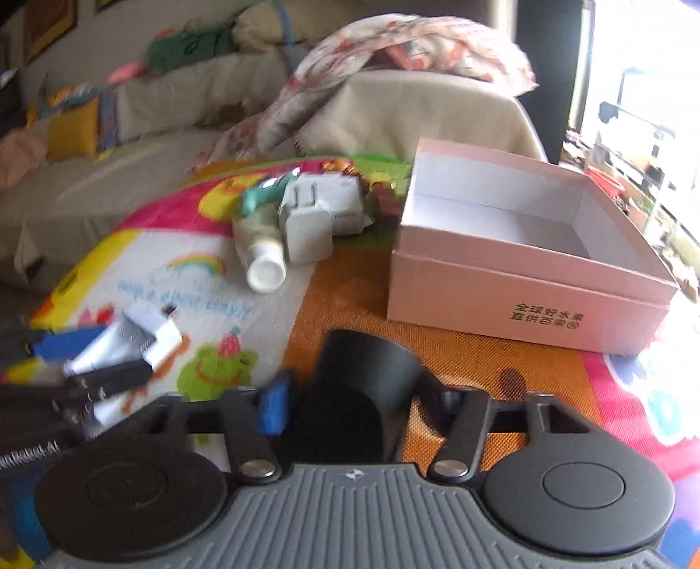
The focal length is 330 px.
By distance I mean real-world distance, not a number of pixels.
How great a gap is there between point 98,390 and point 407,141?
1.461ft

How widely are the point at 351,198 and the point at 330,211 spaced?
29 millimetres

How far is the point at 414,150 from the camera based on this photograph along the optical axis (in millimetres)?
424

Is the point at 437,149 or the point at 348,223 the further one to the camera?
the point at 437,149

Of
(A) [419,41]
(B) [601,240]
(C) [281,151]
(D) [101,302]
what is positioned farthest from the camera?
(C) [281,151]

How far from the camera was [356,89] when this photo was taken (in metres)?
0.38

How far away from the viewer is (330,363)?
0.11 meters

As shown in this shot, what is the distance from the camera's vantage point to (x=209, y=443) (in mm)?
134

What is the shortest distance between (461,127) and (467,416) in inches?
16.67

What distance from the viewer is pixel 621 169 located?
1771 millimetres

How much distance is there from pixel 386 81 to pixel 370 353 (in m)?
0.40

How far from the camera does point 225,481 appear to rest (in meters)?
0.05

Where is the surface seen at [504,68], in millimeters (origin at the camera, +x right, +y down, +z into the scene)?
(244, -369, 395)

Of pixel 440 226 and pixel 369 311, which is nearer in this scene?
pixel 369 311

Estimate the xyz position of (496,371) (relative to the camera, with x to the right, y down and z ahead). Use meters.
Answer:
(0.083, 0.044, 0.175)

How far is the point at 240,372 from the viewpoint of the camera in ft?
0.57

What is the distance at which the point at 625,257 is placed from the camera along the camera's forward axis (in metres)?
0.20

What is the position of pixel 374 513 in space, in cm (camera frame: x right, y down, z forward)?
(0.3, 3.6, 4.5)

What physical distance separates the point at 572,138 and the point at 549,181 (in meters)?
3.21

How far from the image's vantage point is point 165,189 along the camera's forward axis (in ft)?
1.86

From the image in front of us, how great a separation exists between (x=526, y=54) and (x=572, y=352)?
881 mm

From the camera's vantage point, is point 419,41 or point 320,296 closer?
point 320,296

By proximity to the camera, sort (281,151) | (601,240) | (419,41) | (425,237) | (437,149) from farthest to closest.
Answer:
(281,151), (419,41), (437,149), (601,240), (425,237)
